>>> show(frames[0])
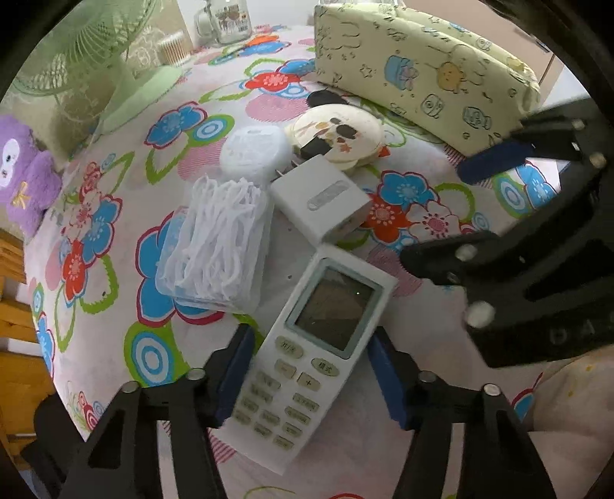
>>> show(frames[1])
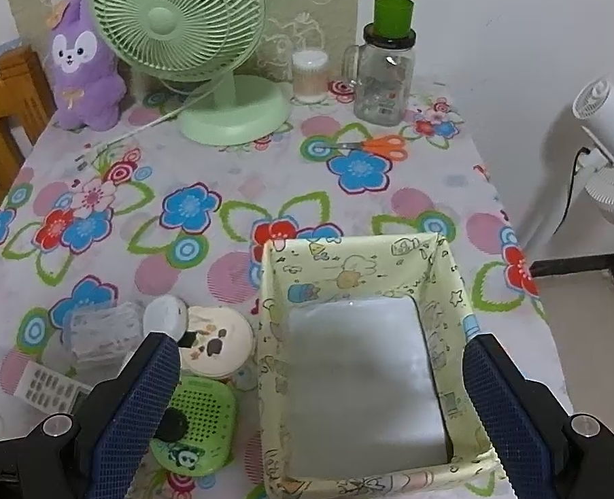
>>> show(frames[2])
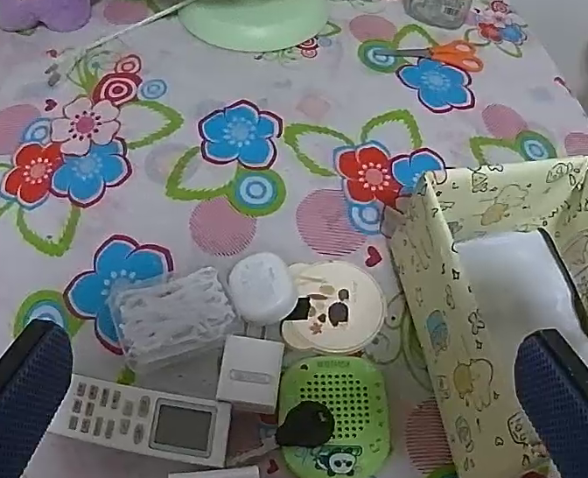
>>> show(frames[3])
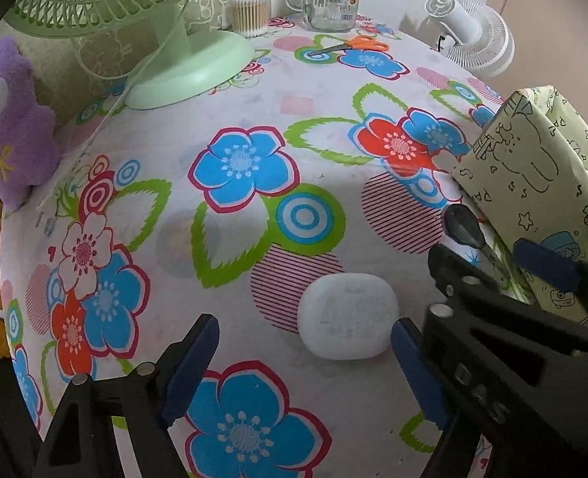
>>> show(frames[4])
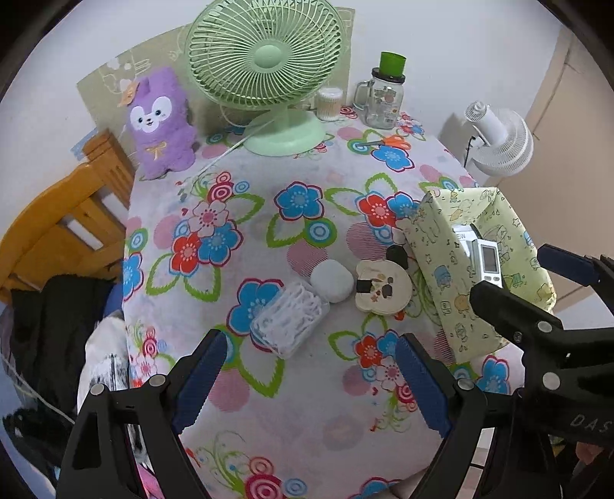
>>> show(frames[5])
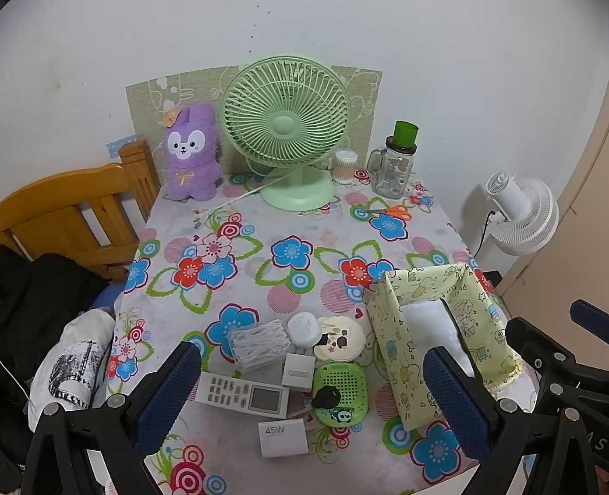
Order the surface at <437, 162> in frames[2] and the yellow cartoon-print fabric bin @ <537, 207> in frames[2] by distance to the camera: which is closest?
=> the yellow cartoon-print fabric bin @ <537, 207> in frames[2]
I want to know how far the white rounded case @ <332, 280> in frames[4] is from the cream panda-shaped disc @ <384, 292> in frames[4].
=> around 68 mm
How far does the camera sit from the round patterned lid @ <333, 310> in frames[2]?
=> around 389 mm
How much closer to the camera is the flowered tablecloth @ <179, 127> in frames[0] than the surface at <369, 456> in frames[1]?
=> 122 mm
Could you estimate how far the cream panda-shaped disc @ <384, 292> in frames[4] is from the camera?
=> around 286 mm
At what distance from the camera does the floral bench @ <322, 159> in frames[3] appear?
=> around 179 mm
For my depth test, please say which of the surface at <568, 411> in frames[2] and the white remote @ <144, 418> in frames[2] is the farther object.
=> the white remote @ <144, 418> in frames[2]
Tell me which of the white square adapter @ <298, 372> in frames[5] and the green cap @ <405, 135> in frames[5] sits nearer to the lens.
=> the white square adapter
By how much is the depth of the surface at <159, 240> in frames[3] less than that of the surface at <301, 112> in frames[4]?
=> 291 mm
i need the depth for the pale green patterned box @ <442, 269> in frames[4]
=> around 249 mm
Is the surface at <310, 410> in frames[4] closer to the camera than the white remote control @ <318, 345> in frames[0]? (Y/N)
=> N
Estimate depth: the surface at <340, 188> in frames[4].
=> around 369 mm
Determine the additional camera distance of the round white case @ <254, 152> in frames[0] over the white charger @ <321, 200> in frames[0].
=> around 20 mm
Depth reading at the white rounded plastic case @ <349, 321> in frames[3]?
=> around 117 mm
